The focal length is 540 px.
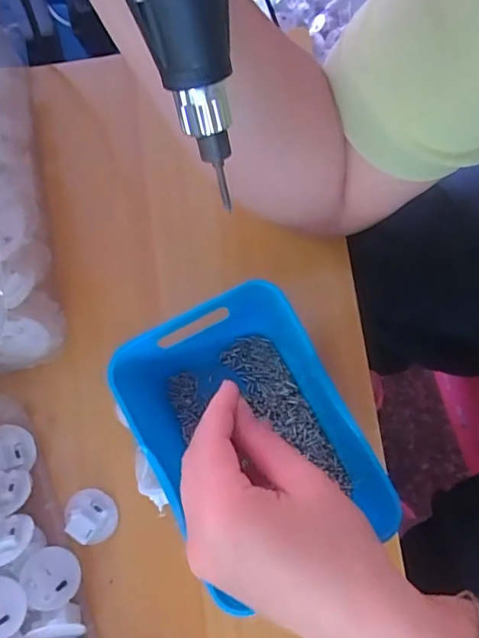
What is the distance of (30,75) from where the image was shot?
16.23 inches

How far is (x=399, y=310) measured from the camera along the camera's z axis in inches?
17.18

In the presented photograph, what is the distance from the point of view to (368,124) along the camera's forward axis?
0.859ft

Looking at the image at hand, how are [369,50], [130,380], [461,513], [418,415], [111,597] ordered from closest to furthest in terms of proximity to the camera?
[369,50] → [130,380] → [111,597] → [461,513] → [418,415]

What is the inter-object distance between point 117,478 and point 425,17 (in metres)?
0.305

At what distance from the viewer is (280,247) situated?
0.351 meters

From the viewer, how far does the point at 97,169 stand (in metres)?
0.463

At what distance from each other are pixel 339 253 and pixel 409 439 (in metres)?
0.561

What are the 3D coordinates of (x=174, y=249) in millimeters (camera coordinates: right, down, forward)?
(-49, -52, 420)

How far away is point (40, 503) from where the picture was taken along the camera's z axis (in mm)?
337

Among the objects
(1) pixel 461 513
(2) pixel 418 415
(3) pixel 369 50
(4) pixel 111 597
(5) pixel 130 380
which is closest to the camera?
(3) pixel 369 50

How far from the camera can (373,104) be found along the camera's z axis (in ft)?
0.842

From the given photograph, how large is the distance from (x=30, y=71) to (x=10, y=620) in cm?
36.6

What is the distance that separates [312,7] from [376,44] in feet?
2.114

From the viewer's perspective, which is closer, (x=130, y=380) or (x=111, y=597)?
(x=130, y=380)

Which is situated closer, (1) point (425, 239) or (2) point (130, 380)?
(2) point (130, 380)

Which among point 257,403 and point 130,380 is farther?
point 257,403

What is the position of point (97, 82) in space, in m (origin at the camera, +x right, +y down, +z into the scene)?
(-0.110, -0.184, 0.435)

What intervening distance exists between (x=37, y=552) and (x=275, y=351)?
0.184 meters

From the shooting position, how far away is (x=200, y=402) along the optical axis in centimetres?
35.0

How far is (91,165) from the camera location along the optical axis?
459mm

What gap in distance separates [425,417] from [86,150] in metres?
0.628

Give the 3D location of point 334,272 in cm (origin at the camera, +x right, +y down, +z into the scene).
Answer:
(6.2, -3.0, 35.3)
